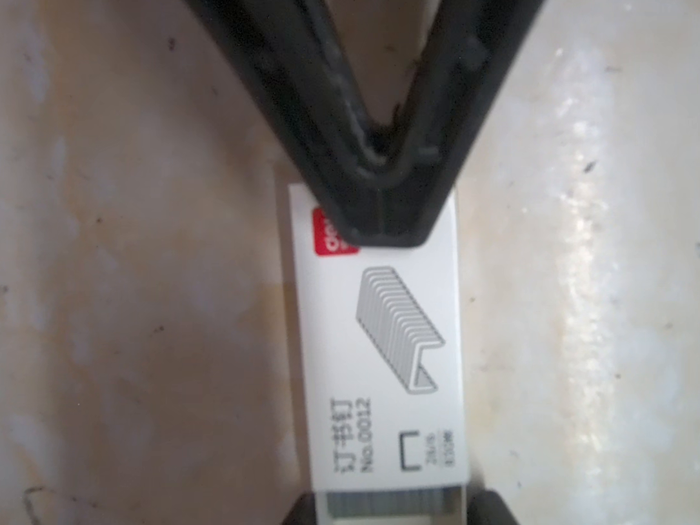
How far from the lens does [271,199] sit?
0.098 m

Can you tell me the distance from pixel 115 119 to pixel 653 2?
11.7 centimetres

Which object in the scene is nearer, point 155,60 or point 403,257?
point 403,257

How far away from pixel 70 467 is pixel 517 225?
0.372 feet

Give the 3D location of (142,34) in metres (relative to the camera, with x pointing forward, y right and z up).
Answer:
(0.100, -0.043, 0.046)

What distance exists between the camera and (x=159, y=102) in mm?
100

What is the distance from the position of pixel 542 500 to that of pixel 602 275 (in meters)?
0.049

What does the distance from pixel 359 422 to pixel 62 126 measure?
8.7cm

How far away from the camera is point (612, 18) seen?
87 millimetres

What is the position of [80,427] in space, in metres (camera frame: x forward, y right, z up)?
(0.106, -0.060, -0.035)

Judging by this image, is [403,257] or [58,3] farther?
[58,3]

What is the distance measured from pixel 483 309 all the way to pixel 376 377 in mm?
29

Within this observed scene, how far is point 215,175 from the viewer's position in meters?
0.099

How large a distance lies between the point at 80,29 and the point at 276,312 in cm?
7.0

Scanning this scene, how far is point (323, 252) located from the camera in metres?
0.081

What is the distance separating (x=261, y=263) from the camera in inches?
3.90

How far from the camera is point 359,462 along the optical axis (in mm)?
84

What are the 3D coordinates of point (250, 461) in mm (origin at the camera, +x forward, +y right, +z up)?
(102, -22, -42)

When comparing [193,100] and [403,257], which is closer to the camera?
[403,257]

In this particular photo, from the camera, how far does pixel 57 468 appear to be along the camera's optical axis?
108 millimetres

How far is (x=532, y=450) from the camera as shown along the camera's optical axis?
0.305 feet
